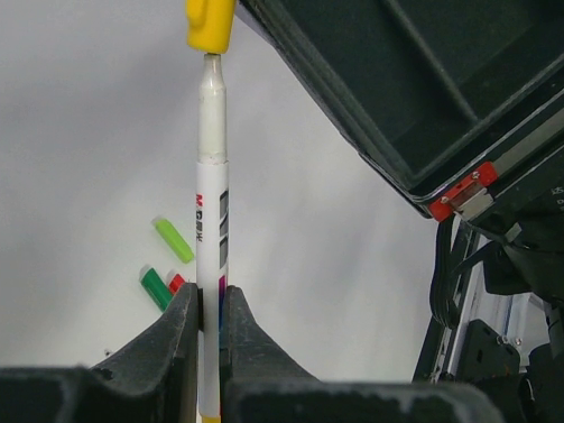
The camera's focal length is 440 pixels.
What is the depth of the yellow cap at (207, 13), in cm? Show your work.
Actual span ≈ 1.2 cm
Edges: (186, 13), (233, 13)
Apparent span = 233 - 186 = 47 px
Distance = focal length · actual span / apparent span = 440 · 1.2 / 47 = 11.2 cm
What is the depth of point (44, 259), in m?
0.32
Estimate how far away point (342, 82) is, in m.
0.11
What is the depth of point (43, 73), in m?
0.39
